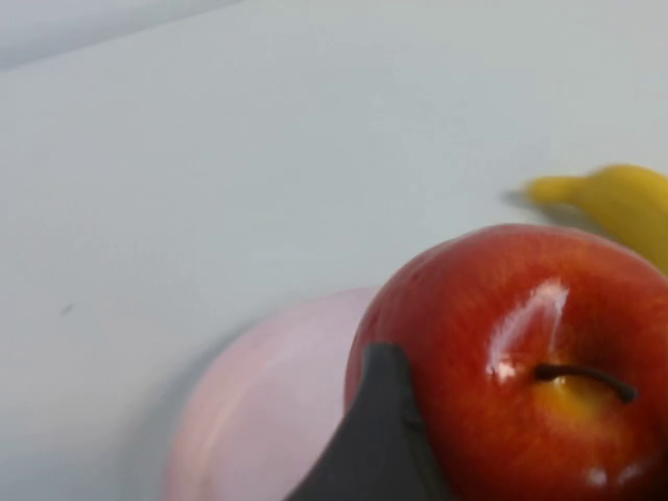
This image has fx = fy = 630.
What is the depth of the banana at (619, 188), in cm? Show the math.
Real size ≈ 3.4 cm
Edges: (600, 225), (632, 165)
Size in pixels = √((632 − 600)² + (225 − 165)²) = 68 px
Depth = focal length × real size ÷ size in pixels = 630 × 3.4 ÷ 68 = 31.5 cm
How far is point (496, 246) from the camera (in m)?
0.11
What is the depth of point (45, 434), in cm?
29.9
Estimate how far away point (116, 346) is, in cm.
32.5
